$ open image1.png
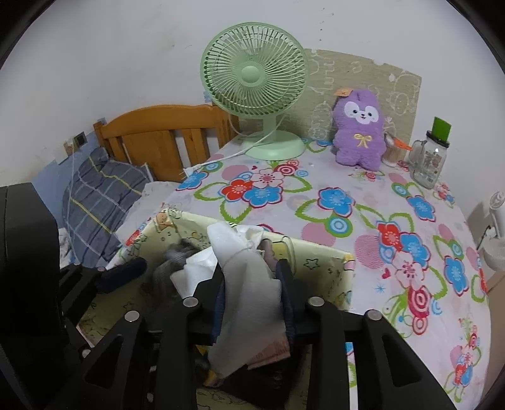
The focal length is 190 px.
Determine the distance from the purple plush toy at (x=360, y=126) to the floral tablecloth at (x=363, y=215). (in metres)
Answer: 0.230 metres
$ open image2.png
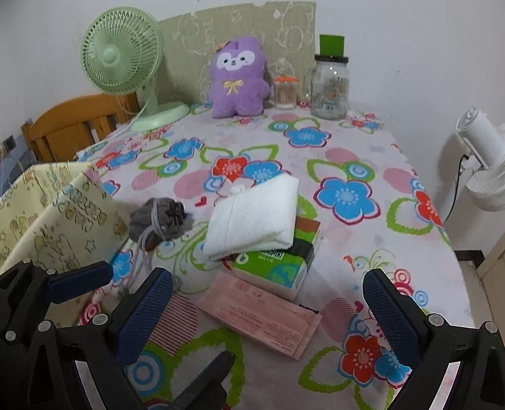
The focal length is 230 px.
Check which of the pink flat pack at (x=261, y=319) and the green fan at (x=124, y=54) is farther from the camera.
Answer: The green fan
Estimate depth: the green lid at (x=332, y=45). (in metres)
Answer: 0.357 metres
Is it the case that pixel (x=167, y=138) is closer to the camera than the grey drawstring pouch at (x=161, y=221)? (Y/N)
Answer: N
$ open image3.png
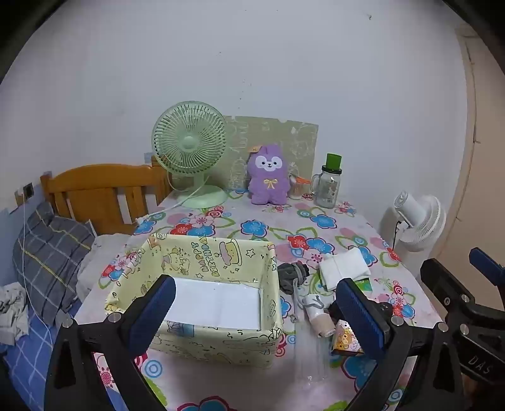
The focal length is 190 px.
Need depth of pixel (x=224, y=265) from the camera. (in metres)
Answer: 0.303 metres
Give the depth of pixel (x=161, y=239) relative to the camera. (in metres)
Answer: 0.287 metres
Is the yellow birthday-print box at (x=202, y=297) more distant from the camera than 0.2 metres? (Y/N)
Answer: Y
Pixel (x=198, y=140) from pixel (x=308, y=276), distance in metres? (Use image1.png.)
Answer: 0.667 metres
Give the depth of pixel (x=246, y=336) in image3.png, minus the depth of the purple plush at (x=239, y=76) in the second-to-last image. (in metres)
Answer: -0.296 metres
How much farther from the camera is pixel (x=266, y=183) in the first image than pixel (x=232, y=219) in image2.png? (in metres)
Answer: 0.194 metres
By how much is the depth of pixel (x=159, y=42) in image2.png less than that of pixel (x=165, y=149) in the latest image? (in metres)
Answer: 0.104 metres
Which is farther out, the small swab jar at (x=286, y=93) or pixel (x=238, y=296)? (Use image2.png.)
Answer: The small swab jar at (x=286, y=93)
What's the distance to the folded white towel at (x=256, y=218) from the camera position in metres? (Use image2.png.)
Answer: 0.179 metres
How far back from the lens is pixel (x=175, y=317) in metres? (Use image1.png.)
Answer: 0.068 metres
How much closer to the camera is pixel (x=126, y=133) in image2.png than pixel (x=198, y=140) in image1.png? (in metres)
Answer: 0.160 metres
